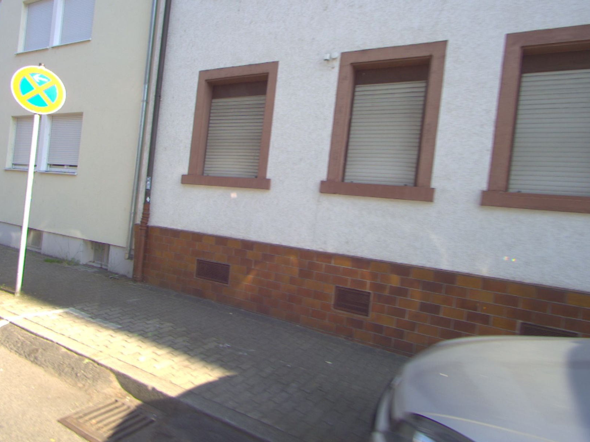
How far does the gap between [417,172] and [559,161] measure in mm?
1435

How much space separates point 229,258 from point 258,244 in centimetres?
53

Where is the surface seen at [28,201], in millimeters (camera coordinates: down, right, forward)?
(-448, -6218, 8315)

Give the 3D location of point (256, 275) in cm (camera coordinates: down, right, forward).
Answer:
(77, -56, 529)

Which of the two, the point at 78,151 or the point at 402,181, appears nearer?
the point at 402,181

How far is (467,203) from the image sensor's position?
4.24m

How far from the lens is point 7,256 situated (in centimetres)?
758

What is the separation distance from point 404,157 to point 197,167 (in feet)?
10.8

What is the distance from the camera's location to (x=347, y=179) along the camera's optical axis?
16.3 ft

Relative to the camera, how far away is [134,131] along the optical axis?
22.6ft

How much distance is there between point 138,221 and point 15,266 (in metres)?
2.55

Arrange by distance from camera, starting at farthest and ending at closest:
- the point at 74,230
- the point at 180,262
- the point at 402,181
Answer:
the point at 74,230, the point at 180,262, the point at 402,181

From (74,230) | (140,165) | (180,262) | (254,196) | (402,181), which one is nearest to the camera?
(402,181)

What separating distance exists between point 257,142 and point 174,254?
2.27 meters

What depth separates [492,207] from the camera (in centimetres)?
411

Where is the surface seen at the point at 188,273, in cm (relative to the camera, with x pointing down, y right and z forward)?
(83, -174, 588)

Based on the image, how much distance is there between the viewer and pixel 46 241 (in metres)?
8.01

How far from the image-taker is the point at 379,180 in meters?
4.79

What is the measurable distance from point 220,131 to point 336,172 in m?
2.29

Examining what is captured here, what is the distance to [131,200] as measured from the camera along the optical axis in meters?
6.77

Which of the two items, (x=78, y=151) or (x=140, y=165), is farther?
(x=78, y=151)

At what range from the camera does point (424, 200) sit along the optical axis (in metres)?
4.37

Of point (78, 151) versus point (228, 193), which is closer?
point (228, 193)
